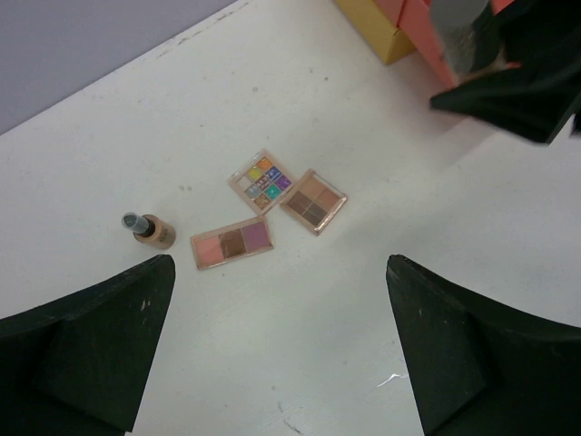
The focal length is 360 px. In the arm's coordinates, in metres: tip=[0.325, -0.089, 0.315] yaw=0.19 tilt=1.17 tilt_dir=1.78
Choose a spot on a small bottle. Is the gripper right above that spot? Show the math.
Small bottle: at (150, 231)
Going straight down, the gripper lands at: (300, 306)
Offset right in the picture ≈ -0.178 m
Offset up in the picture ≈ 0.084 m
Picture right, in the arm's axes = (cos(yaw), sin(yaw)) = (cos(0.19), sin(0.19)) = (0.982, 0.189)
Picture up, in the arm's axes = (-sin(yaw), cos(yaw)) = (-0.189, 0.982)
Move = offset right · picture right + offset up · picture up = -0.178 · (0.982, 0.189) + 0.084 · (-0.189, 0.982) = (-0.191, 0.049) m
New position = tip + move = (0.325, -0.089) + (-0.191, 0.049) = (0.134, -0.040) m
Length of the move = √((-0.191)² + 0.049²) = 0.197 m
Lined up (within 0.02 m)? 0.197 ≥ 0.02, so no
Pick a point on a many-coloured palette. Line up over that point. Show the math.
Many-coloured palette: at (263, 181)
Going straight down, the gripper lands at: (300, 306)
Offset right in the picture ≈ -0.049 m
Offset up in the picture ≈ 0.166 m
Picture right, in the arm's axes = (cos(yaw), sin(yaw)) = (cos(0.19), sin(0.19)) = (0.982, 0.189)
Picture up, in the arm's axes = (-sin(yaw), cos(yaw)) = (-0.189, 0.982)
Move = offset right · picture right + offset up · picture up = -0.049 · (0.982, 0.189) + 0.166 · (-0.189, 0.982) = (-0.079, 0.154) m
New position = tip + move = (0.325, -0.089) + (-0.079, 0.154) = (0.246, 0.065) m
Length of the move = √((-0.079)² + 0.154²) = 0.173 m
Lined up before moving (within 0.02 m)? 0.173 ≥ 0.02, so no
